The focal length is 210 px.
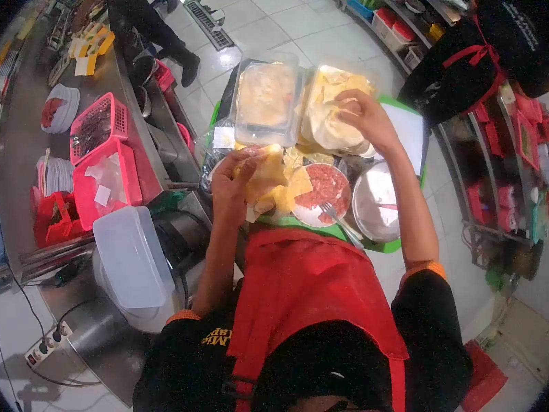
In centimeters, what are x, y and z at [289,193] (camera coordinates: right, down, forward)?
(4.1, -3.5, 57.5)

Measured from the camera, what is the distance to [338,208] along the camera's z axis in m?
0.577

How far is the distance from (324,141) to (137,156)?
0.589 meters

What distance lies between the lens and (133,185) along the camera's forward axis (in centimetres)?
52.9

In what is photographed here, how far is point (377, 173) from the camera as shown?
1.894ft

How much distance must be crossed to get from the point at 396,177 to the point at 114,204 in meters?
0.850

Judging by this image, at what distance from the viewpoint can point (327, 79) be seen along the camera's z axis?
0.464 m

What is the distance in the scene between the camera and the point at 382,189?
0.591 metres

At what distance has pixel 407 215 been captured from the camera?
328mm

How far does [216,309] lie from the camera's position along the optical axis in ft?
1.181

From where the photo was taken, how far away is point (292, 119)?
52.0cm

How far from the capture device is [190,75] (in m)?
1.360

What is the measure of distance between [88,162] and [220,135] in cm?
51.2

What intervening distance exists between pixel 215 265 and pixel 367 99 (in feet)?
1.333

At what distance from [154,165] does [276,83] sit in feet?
1.520

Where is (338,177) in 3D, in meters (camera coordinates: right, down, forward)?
(0.177, -0.078, 0.561)

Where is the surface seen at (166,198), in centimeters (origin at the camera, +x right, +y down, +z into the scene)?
(-54.0, -4.4, 96.1)
